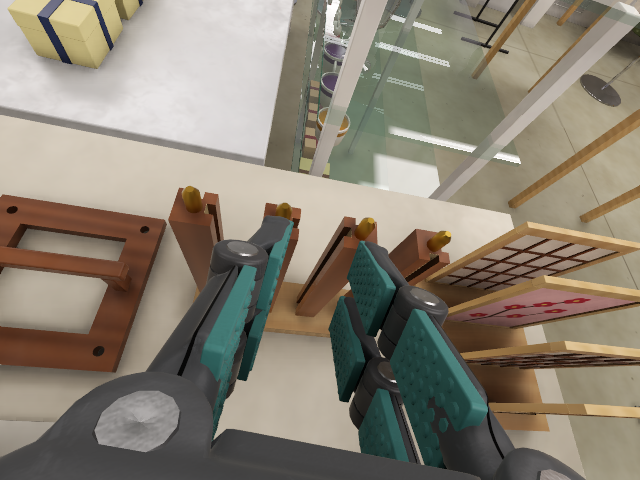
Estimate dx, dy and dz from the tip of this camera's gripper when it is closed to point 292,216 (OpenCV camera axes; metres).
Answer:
(-0.013, -0.038, 0.054)

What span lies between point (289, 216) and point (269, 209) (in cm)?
1.9

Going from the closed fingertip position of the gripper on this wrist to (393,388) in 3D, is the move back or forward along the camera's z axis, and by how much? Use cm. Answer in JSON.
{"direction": "back", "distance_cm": 3.2}

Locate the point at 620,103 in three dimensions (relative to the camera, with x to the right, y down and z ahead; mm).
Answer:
(2602, -1182, 2564)

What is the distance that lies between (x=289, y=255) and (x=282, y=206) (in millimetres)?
43

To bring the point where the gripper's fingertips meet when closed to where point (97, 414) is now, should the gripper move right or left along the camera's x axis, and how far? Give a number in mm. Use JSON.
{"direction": "left", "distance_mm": 21}

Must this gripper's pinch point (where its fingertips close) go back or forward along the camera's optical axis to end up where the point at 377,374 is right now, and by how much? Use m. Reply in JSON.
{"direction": "back", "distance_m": 0.029}

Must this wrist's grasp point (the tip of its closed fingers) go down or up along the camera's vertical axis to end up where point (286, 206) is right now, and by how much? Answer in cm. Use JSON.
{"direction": "up", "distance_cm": 4.3}

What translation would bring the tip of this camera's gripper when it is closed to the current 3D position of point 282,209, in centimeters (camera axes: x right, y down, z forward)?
(-1.7, -4.1, 3.5)

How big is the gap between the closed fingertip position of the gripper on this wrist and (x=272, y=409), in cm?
25.4

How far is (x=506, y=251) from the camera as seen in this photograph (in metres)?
0.306

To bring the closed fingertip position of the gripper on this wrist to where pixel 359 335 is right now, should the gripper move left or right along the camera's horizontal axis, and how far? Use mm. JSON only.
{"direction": "right", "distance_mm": 19}

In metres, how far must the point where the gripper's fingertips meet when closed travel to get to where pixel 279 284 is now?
0.126

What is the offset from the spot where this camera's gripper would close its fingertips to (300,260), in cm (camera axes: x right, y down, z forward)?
(-2.3, 0.4, 27.7)

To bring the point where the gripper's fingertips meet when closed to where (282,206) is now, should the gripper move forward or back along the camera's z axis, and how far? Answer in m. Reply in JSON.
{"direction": "forward", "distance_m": 0.035}

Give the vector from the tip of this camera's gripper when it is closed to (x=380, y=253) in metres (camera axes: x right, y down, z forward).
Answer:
(0.029, -0.018, -0.003)

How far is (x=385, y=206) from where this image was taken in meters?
0.480

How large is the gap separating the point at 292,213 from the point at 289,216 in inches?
0.58

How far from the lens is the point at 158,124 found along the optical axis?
474mm

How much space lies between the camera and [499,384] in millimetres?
361
